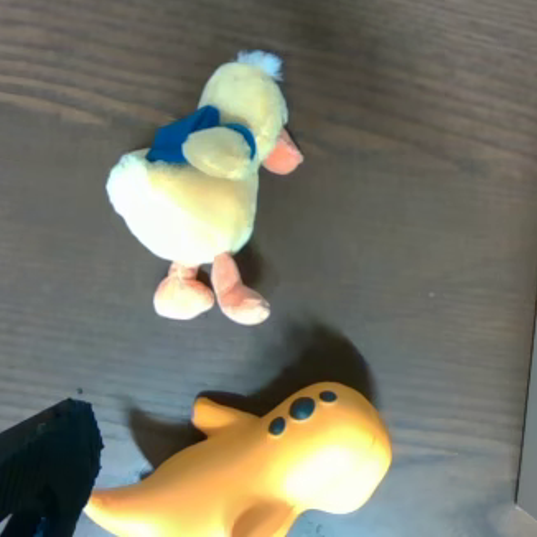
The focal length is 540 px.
If the plush duck at column 183, row 183 and the yellow toy at column 294, row 462 got mixed up and traded places, where would the yellow toy at column 294, row 462 sit relative to the plush duck at column 183, row 183 afterward, left or right?

left

In the picture, is moving to the plush duck at column 183, row 183 from the centre a move towards or away from the left edge?

towards

